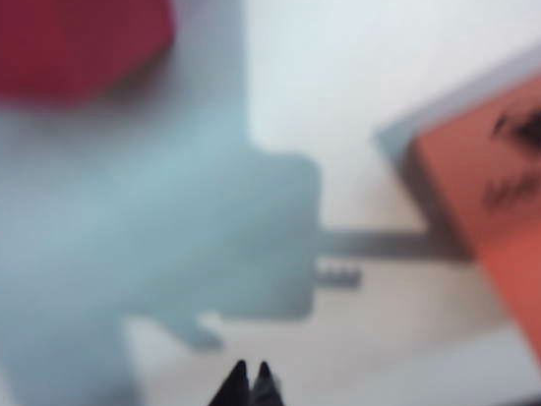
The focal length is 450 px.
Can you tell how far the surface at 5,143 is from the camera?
About 12.1 cm.
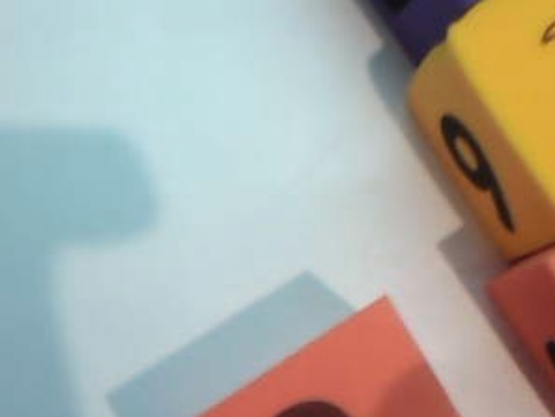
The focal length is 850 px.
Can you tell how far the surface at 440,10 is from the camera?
About 17.8 cm.
